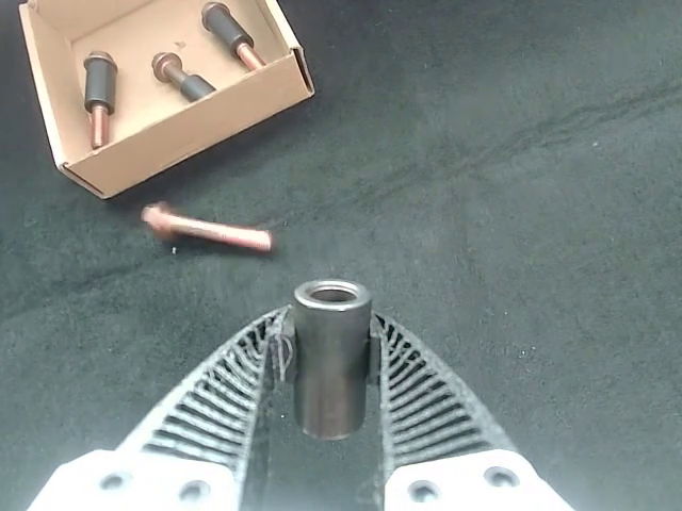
Is the sleeve @ (331, 374) more distant from the camera than 6 centimetres?
Answer: Yes.
depth of pixel (211, 268)
Answer: It's 29.0 centimetres away.
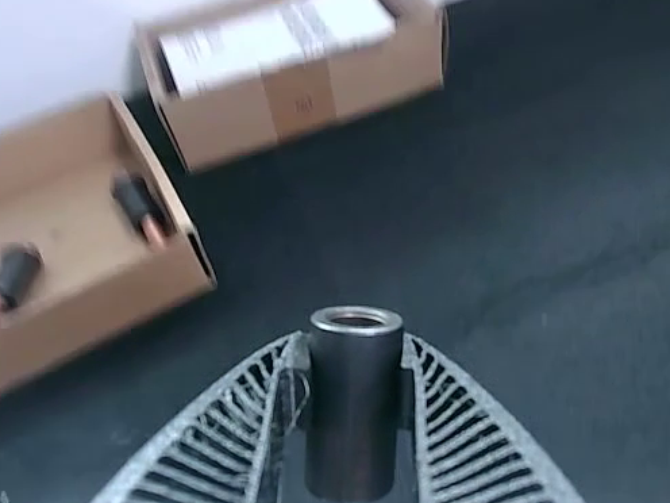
Is the dark sleeve @ (354, 413) more distant from the camera than 6 centimetres?
Answer: Yes.
depth of pixel (291, 35)
Answer: It's 43.2 centimetres away.
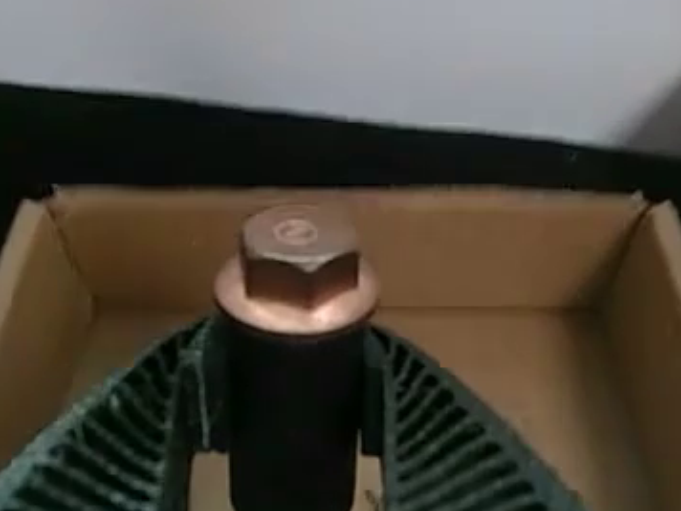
Is the cardboard box @ (672, 368) more distant from the camera than 50 centimetres?
Answer: No.
depth of pixel (492, 69)
Answer: It's 26.9 centimetres away.
